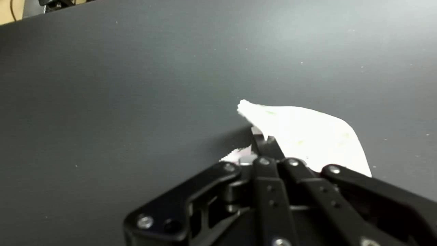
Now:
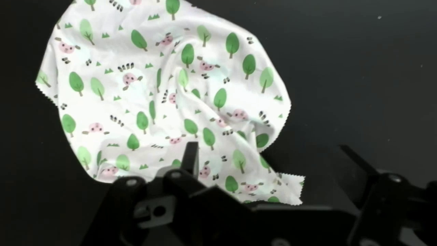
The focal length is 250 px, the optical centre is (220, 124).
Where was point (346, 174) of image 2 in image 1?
on the gripper
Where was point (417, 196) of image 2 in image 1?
on the gripper
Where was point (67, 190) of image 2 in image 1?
out of view
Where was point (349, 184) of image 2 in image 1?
on the gripper
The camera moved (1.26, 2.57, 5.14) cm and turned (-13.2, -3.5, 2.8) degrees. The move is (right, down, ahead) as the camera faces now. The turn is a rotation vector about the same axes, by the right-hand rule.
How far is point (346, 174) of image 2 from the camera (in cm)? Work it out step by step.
Same point in image 1: it moves with the camera, so can't triangulate
Depth ≈ 14.3 cm
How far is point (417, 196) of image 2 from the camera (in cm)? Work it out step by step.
Same point in image 1: it moves with the camera, so can't triangulate
Depth ≈ 11.1 cm
